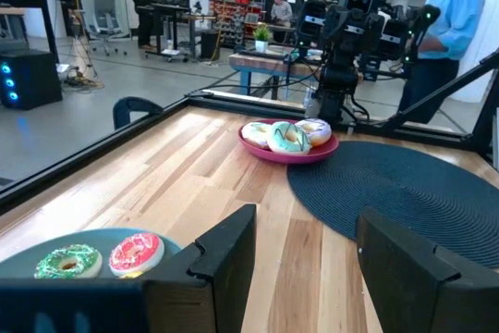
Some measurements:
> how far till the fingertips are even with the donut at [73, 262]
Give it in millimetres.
Approx. 129 millimetres.
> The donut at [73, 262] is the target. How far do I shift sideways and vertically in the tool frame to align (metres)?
Left 0.204 metres, down 0.118 metres.
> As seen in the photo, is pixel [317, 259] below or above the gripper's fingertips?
Below.
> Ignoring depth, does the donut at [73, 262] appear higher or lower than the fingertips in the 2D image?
Lower.
